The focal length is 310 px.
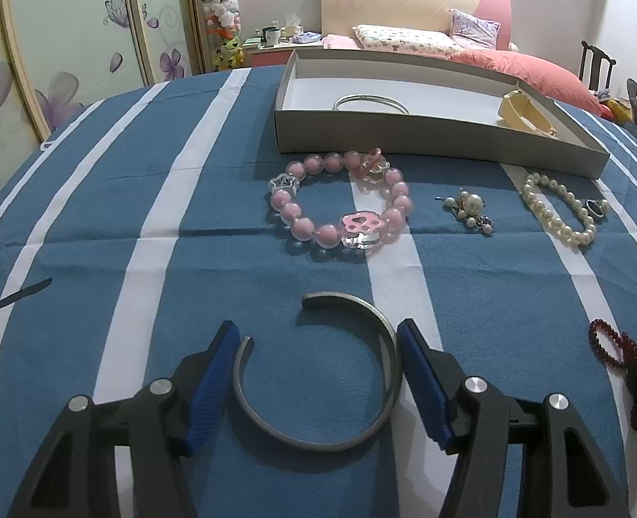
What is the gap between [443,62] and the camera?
318 millimetres

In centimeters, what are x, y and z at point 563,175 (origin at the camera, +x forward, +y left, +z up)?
(21.0, -23.2, 7.7)

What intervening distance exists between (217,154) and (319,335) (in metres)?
0.165

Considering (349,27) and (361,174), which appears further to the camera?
(349,27)

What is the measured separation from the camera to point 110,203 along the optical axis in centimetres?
18.7

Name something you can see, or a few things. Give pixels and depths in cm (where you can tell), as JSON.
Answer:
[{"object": "shallow grey box", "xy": [419, 139], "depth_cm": 20.2}, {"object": "pink bead bracelet", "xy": [293, 212]}, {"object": "silver bangle", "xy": [369, 102]}, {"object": "grey open cuff bangle", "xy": [345, 299]}, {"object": "red beads", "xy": [609, 339]}]

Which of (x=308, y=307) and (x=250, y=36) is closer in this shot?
(x=308, y=307)

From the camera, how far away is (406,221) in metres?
0.169

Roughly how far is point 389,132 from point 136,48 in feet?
4.911

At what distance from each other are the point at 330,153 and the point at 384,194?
46 mm

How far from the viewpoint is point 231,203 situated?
18.0 cm

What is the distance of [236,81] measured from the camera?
0.337 metres

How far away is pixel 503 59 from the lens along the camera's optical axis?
0.909 metres

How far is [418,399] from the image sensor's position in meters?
0.086

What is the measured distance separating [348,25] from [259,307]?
2.202 metres

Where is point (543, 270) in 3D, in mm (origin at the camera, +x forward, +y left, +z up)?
(144, -133, -7)

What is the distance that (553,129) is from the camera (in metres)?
0.216

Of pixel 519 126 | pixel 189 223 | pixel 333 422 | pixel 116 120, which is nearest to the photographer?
pixel 333 422
